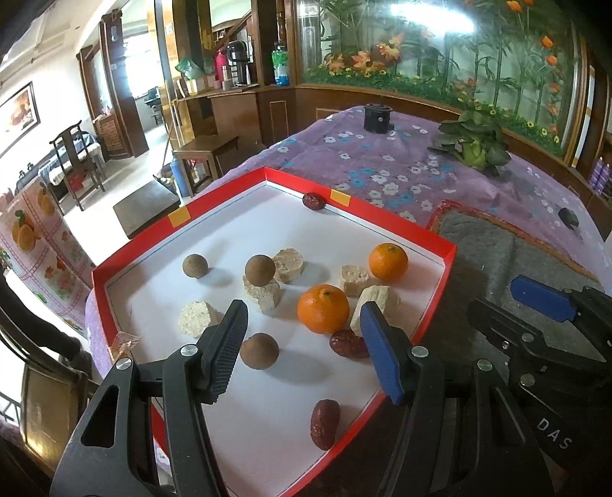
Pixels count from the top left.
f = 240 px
Depth to the brown longan @ (259,351), please. [centimeters] Tell me briefly. -> Estimated at 13.4 cm.
What's the distance to the spot at (425,290) from the camera position (centimeters)? Tell me briefly. -> Approximately 18.6 cm.
I'm trying to figure out if the cake @ (264,294) or the red tray @ (432,245) is closer to the camera. Which? Answer in a sentence. -> The cake is closest.
